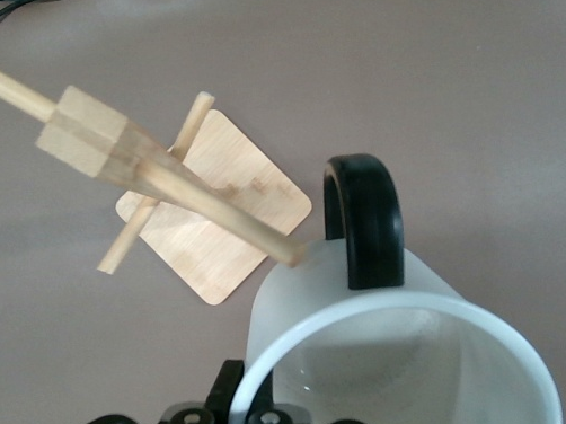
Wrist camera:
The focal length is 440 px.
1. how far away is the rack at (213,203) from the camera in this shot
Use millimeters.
170mm.
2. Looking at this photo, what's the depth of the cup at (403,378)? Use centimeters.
19.3cm.
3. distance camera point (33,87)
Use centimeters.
49.2cm.
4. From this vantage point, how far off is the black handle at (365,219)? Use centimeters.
11.9cm.
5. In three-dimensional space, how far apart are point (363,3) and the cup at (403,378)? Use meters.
0.442m.
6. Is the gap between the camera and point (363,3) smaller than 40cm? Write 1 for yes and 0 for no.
0
